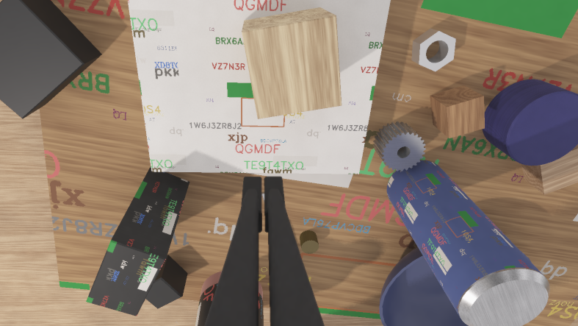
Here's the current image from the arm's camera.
how far ahead of the gripper tips is the can seen at (466, 250) along its axis
[inches] Round it.
2

how much left or right till im lined up with the nut
[inches] Round it. Use signs: + is left.
-5

In gripper-forward terms, how far away is the nut from the tips in inches? Round it.
6

Give the lateral move that would center the gripper on the box seen at (139, 244). [inches] Round it. Count left as positive.
3

Say how the jaws should travel, in their own frame, to arrive at the cube seen at (293, 62). [inches] Round it. Use signs: + is left and down and forward.
(-1, -1, 3)

Which one's closer to the fingers, the box seen at (26, 51) or the book?
book

Does the direction the gripper faces take it within 2 inches of the gear?
no

The gripper tips — how far from the block seen at (457, 111) in inches? Round it.
8

